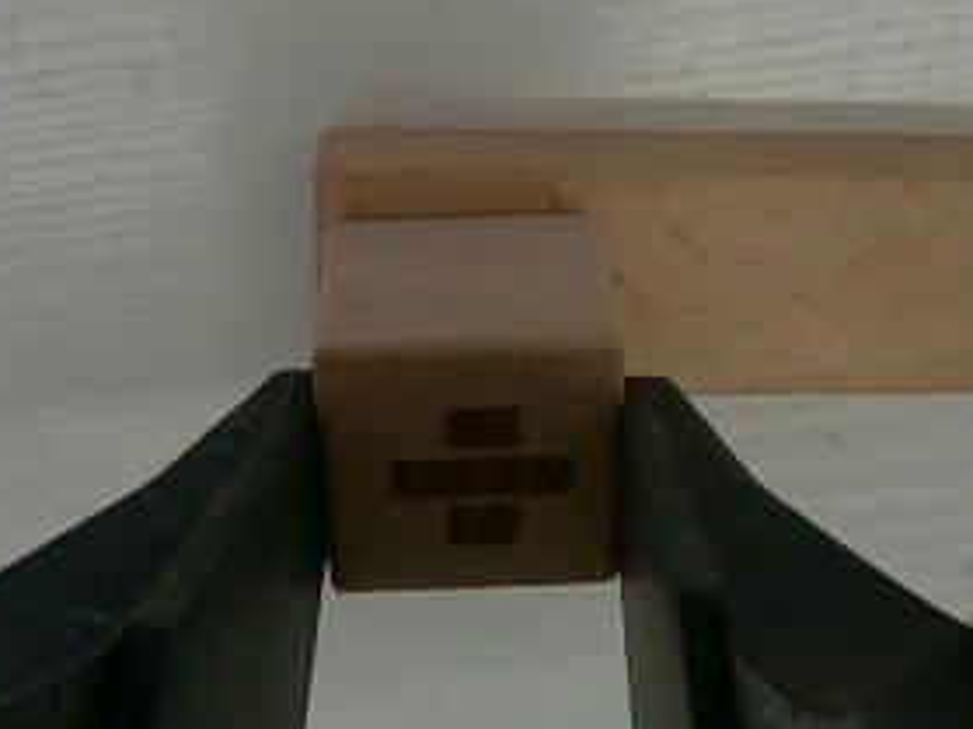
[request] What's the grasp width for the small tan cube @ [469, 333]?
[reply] 0.029 m
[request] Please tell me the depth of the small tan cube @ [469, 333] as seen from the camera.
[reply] 0.130 m
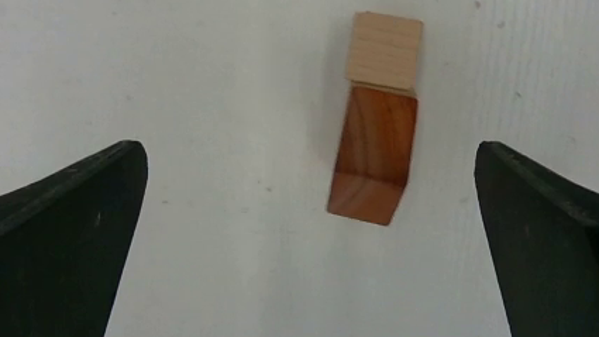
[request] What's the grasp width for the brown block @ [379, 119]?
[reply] 0.032 m
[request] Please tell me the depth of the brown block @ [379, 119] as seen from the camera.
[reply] 0.245 m
